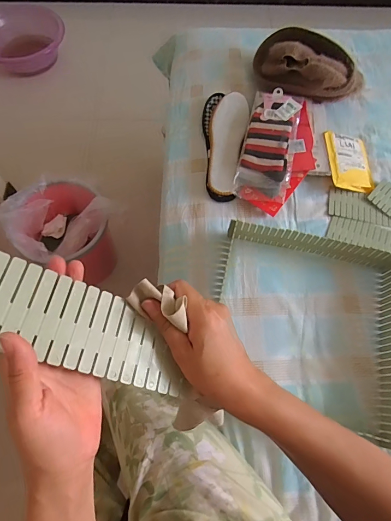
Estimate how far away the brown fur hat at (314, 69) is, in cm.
71.9
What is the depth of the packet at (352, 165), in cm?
70.3
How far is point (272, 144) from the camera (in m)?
0.660
